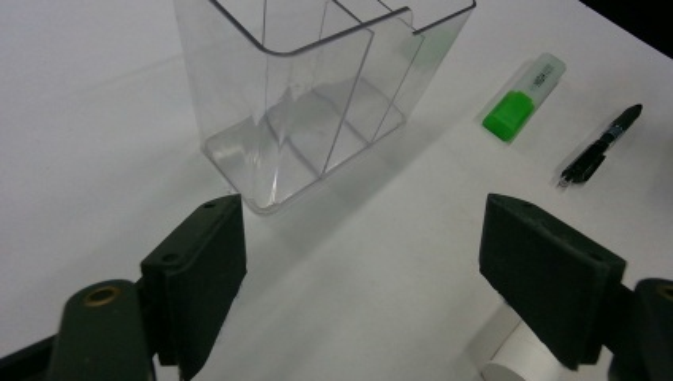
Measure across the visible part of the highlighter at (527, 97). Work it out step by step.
Actual size: about 2.3 cm
Edge pixels: (514, 86), (537, 105)
Apparent size = sqrt((537 - 514)^2 + (105 - 86)^2) = 30 px
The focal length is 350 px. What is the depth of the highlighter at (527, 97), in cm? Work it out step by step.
Depth = focal length * actual size / apparent size = 350 * 2.3 / 30 = 26.8 cm
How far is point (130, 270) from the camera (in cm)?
15.4
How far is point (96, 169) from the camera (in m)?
0.174
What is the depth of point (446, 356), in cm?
16.5
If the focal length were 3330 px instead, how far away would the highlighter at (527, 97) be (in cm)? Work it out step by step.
Depth = focal length * actual size / apparent size = 3330 * 2.3 / 30 = 255.3 cm
